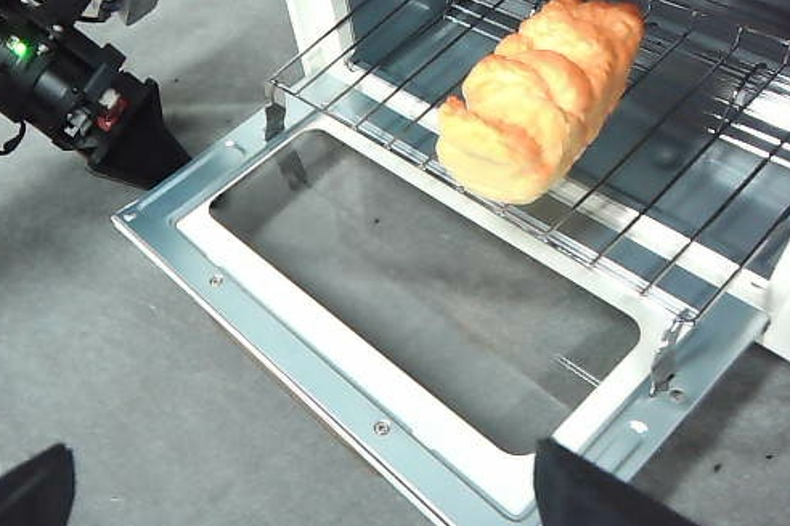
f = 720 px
Input: Which half of the photo would a careless crop have to discard to lose the part of the rack at (676, 148), left or right?
Output: right
Input: To move the rack at (676, 148) off the picture by the shortest route, should it be slid left or right?
Output: right
